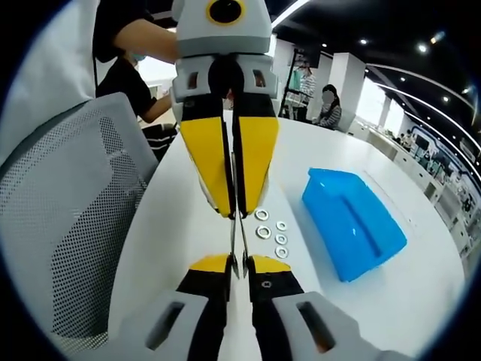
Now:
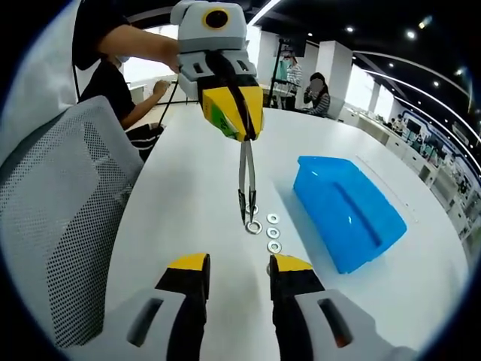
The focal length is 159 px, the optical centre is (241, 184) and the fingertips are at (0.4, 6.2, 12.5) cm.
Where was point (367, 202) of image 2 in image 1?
[371, 215]
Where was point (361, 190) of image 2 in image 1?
[366, 204]
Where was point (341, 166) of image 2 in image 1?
[348, 180]
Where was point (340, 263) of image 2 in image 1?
[341, 272]
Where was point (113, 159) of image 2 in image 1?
[128, 154]
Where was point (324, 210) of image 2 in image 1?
[330, 220]
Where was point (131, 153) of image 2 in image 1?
[146, 151]
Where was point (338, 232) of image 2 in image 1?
[342, 242]
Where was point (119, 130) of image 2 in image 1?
[136, 127]
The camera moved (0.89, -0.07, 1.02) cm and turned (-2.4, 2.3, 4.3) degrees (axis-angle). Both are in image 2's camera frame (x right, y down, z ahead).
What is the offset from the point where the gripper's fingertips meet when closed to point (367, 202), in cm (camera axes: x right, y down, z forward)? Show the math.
In image 1: (371, 215)
Lens distortion: too large to triangulate
Estimated depth ≈ 19.4 cm
Right of the camera ≈ 20.3 cm
Down from the camera ≈ 3.0 cm
Offset = (right, down, depth) − fingertips = (20.3, 3.0, 19.4) − (0.4, 6.2, 12.5) = (19.9, -3.2, 6.9) cm
Between the fingers? no
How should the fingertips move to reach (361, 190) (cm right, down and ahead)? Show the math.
In image 1: (366, 204)
Lens distortion: too large to triangulate
Estimated depth ≈ 20.8 cm
Right of the camera ≈ 20.0 cm
Down from the camera ≈ 1.1 cm
Offset = (right, down, depth) − fingertips = (20.0, 1.1, 20.8) − (0.4, 6.2, 12.5) = (19.6, -5.1, 8.3) cm
Between the fingers? no
